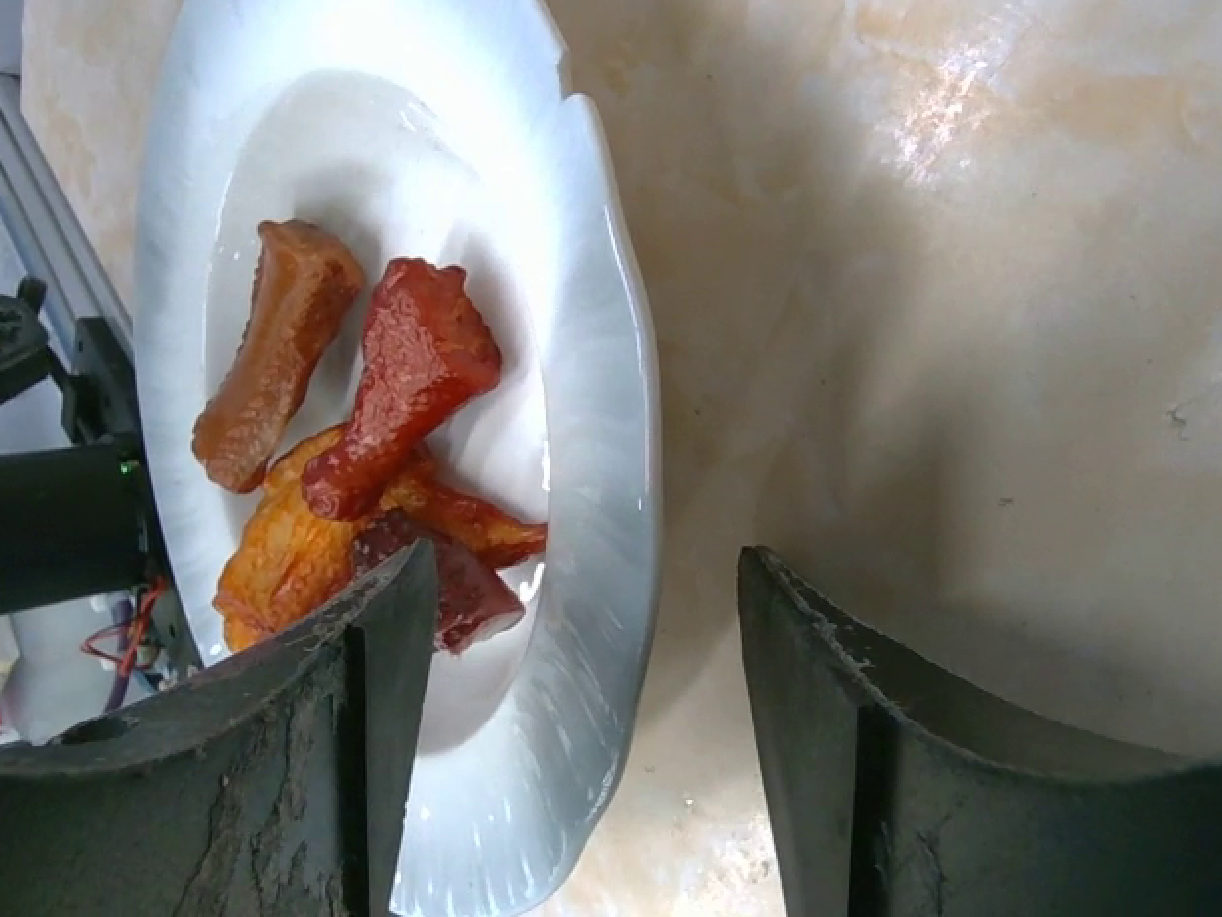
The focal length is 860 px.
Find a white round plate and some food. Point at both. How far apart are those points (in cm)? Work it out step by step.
White round plate: at (366, 108), depth: about 18.1 cm
Food: at (308, 280), depth: about 20.0 cm
Gap in the image plane: about 3.8 cm
Depth gap = 20.0 - 18.1 = 1.9 cm
Distance = sqrt(gap in the image plane^2 + depth gap^2) = sqrt(3.8^2 + 1.9^2) = 4.2 cm
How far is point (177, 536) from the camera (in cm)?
25.0
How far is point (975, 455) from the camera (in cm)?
12.3
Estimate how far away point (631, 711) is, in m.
0.119
